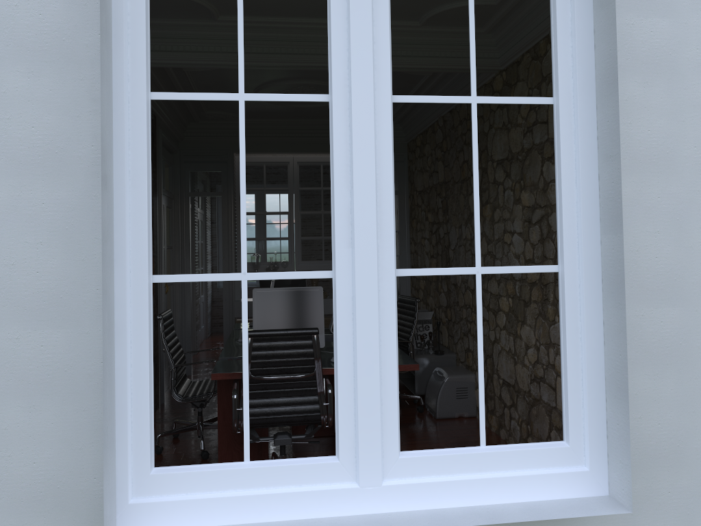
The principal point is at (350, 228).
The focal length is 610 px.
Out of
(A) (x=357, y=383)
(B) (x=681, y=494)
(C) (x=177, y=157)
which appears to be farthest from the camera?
(C) (x=177, y=157)

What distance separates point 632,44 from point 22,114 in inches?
80.2

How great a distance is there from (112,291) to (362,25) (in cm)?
108

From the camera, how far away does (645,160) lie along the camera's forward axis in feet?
6.96

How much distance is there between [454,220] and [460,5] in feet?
7.81

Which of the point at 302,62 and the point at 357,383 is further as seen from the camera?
the point at 302,62

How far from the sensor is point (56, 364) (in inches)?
72.8

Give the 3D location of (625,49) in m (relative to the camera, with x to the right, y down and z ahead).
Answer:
(0.96, -0.63, 2.12)

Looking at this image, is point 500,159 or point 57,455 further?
point 500,159

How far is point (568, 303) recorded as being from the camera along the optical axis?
76.4 inches

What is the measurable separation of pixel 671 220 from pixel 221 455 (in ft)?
10.4

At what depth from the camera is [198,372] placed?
7349 millimetres

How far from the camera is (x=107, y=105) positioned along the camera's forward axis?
5.58 feet

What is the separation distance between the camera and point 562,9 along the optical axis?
1.97 meters

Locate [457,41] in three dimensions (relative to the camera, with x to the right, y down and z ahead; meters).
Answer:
(0.77, -1.35, 4.36)

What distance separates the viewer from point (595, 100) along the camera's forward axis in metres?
1.96

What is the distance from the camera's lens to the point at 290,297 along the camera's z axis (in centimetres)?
416

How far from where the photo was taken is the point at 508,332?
448cm

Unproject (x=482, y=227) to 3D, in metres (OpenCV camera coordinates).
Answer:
(1.08, -0.02, 4.99)

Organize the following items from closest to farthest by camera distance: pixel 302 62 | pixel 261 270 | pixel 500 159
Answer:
pixel 302 62 → pixel 500 159 → pixel 261 270

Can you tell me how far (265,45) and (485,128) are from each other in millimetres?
1873

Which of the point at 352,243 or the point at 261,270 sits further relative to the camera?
the point at 261,270

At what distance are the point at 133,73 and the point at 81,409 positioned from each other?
1.03 m
